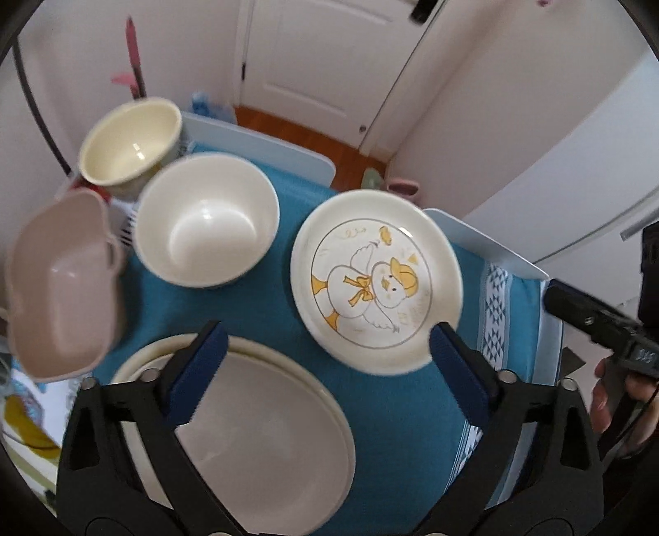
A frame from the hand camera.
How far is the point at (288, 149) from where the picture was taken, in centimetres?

21.2

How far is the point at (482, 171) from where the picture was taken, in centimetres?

43.2

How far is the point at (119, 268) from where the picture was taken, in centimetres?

12.7

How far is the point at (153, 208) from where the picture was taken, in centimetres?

15.3

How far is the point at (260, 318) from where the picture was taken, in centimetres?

18.1

